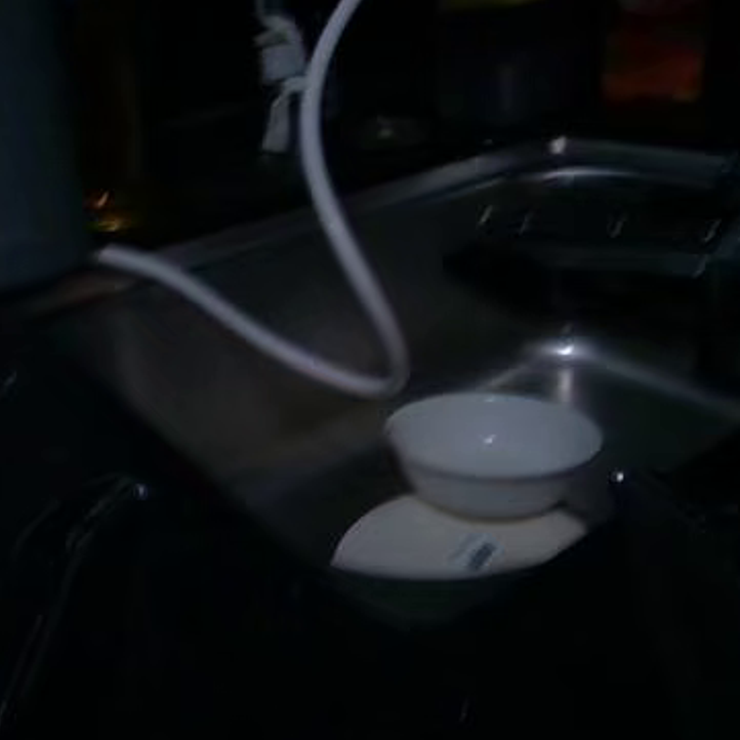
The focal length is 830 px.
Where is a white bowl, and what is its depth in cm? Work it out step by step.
Location: (460, 468)
Opposite edges: (398, 456), (593, 456)
Size in pixels = 593 - 398 = 195 px
Real size ≈ 13.4 cm
Depth = focal length * real size / size in pixels = 830 * 13.4 / 195 = 57.0 cm
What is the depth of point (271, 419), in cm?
60.3
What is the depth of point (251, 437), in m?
0.595
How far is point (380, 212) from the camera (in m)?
0.642
